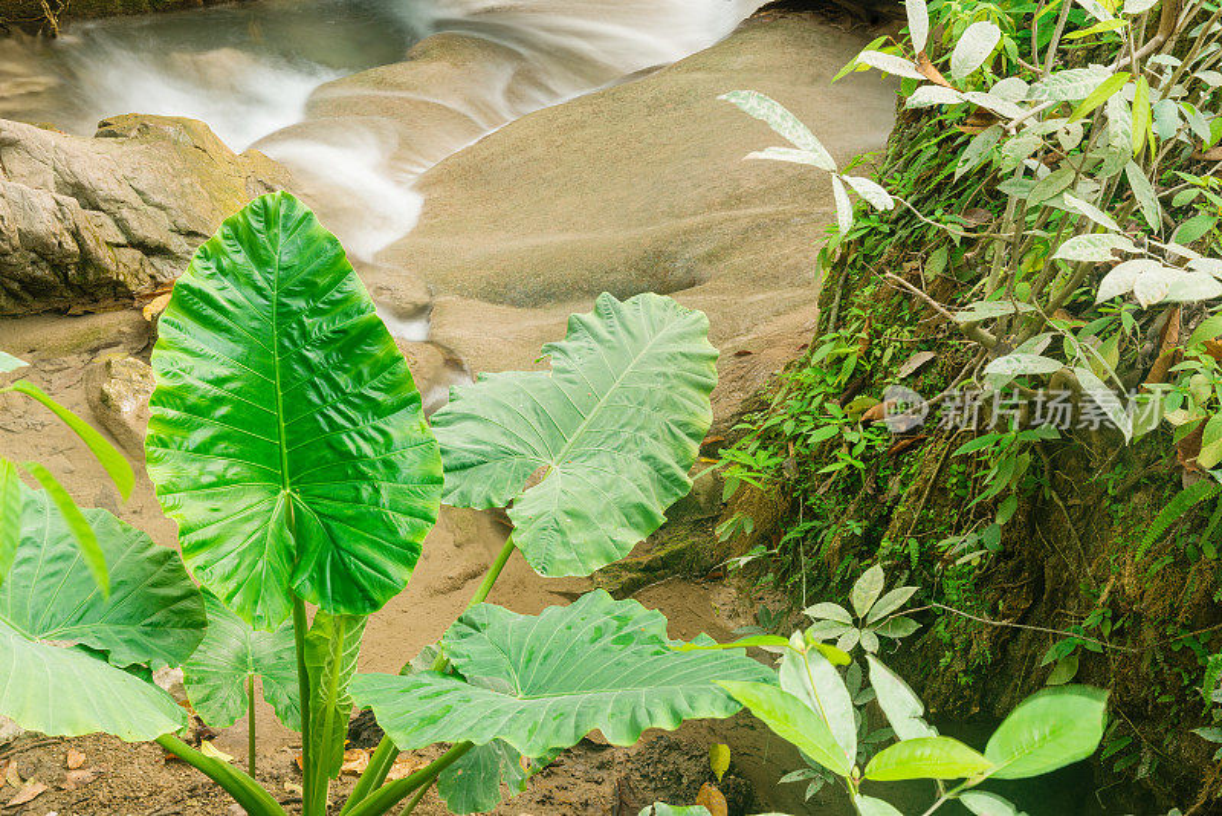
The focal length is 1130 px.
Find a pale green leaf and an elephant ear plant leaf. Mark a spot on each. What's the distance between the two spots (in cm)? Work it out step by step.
Pale green leaf: at (556, 679), depth ≈ 163.4 cm
Elephant ear plant leaf: at (289, 425), depth ≈ 166.5 cm
Gap across the image ≈ 53.7 cm
Depth gap = 166.5 - 163.4 = 3.1 cm
Straight-line distance = sqrt(gap across the image^2 + depth gap^2) = sqrt(53.7^2 + 3.1^2) = 53.8 cm
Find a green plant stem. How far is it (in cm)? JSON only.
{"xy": [251, 726], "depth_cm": 198.4}
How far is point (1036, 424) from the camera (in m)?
1.918
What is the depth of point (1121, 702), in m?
1.789
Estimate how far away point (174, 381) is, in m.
1.602
